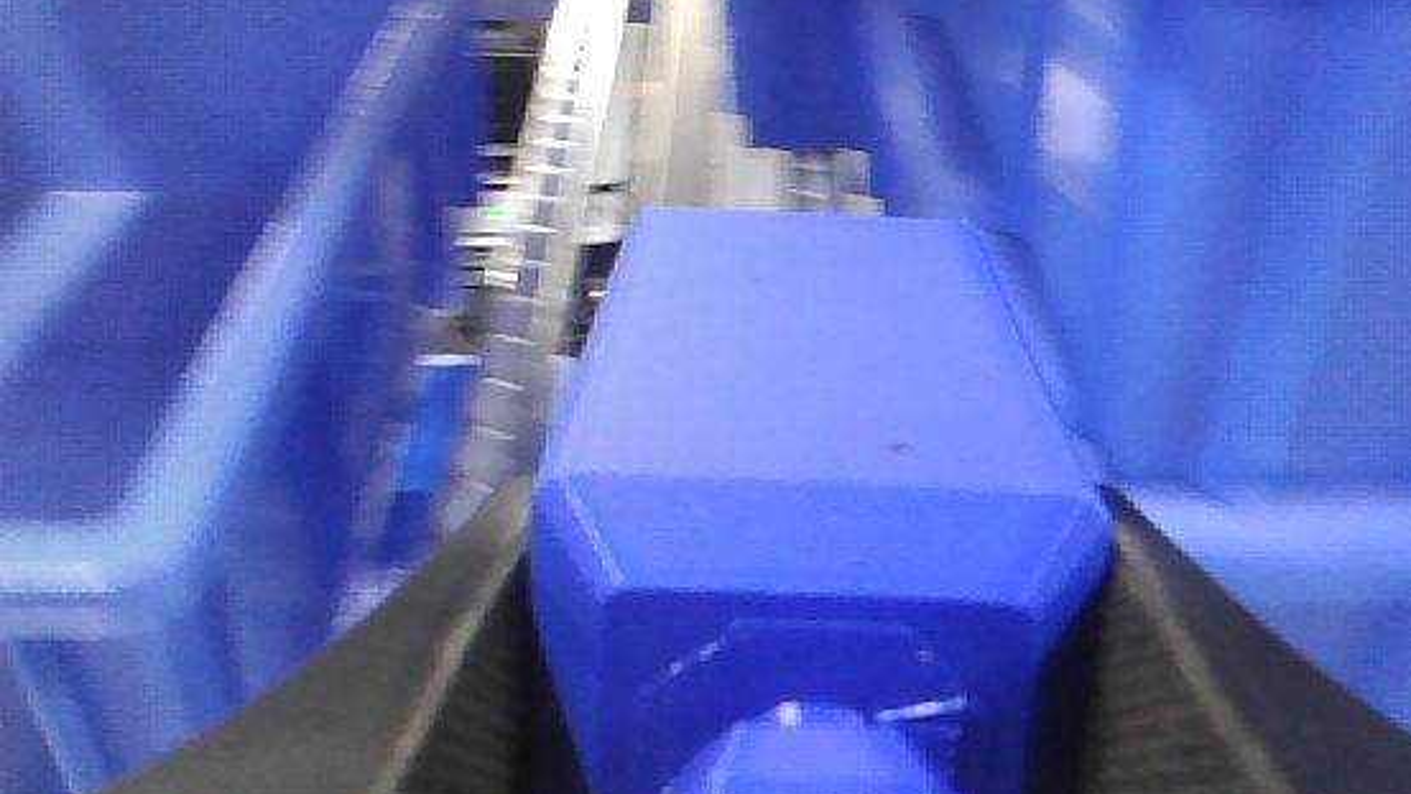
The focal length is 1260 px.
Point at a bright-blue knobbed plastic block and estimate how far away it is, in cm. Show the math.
Pixel: (820, 496)
Endpoints: (534, 542), (1102, 570)
Apparent size = sqrt((1102 - 534)^2 + (570 - 542)^2) = 569 px
Physical size ≈ 4.3 cm
Depth = focal length * physical size / apparent size = 1260 * 4.3 / 569 = 9.5 cm
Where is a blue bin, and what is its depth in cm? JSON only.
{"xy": [241, 93], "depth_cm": 72.2}
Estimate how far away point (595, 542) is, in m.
0.090
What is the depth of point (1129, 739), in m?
0.092
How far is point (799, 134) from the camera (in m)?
0.816
